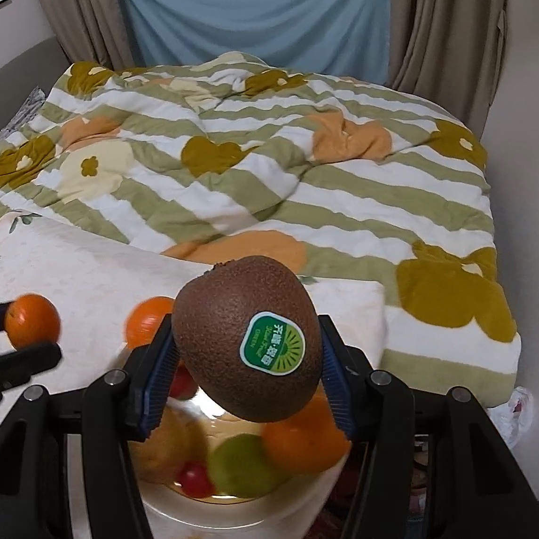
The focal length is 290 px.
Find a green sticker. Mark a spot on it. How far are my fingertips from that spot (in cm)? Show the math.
Where the fingertips would meet: at (247, 329), depth ≈ 12.9 cm
Green sticker: at (272, 347), depth ≈ 8.4 cm
Ahead = object depth - fingertip depth = 8.4 - 12.9 = -4.5 cm
Right of the fingertips ≈ 0.7 cm
Down from the fingertips ≈ -0.7 cm
Total distance = sqrt(ahead^2 + right^2 + down^2) = sqrt((-4.5)^2 + 0.7^2 + (-0.7)^2) = 4.6 cm
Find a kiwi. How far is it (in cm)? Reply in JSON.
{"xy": [246, 330], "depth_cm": 8.5}
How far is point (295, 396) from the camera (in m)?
0.089
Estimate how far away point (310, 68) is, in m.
1.132
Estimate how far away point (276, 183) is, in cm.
58.4
